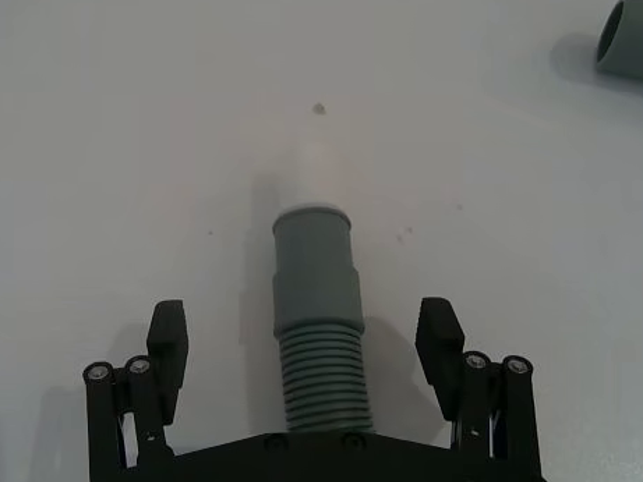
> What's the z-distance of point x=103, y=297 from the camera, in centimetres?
18.6 centimetres
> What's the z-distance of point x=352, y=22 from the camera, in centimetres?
24.6 centimetres
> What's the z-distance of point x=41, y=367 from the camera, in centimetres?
17.3 centimetres
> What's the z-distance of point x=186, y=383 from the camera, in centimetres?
17.2 centimetres
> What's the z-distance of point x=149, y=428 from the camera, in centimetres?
12.2 centimetres
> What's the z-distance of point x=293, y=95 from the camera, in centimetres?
22.7 centimetres
